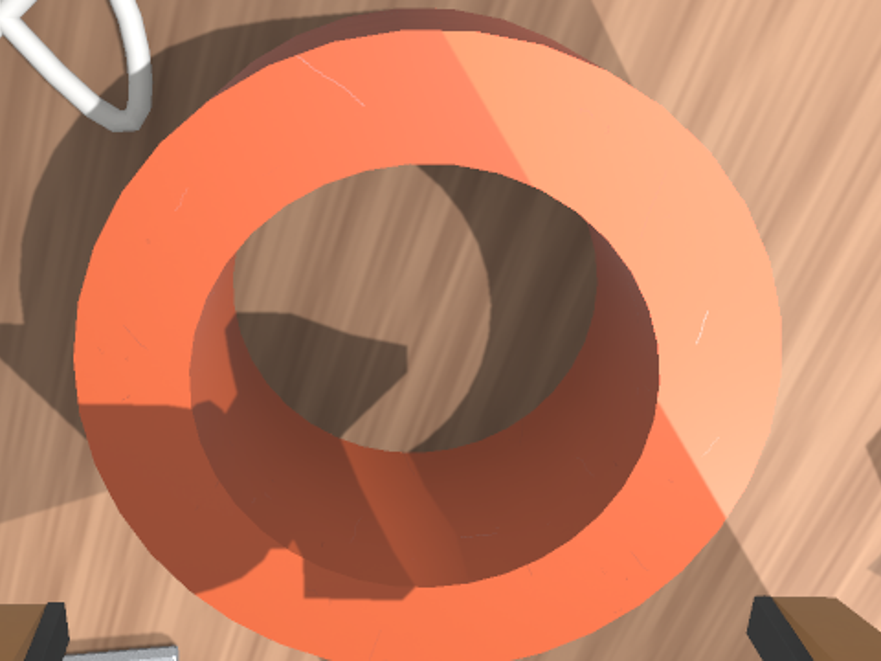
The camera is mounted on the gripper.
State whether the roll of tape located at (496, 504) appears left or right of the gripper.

right

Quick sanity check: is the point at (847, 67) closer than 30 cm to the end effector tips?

yes

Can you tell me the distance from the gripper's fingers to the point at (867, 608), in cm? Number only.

16.7

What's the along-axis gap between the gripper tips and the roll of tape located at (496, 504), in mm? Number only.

71

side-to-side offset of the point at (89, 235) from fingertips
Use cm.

left by 5.8

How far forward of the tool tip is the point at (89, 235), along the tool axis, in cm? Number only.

10.3

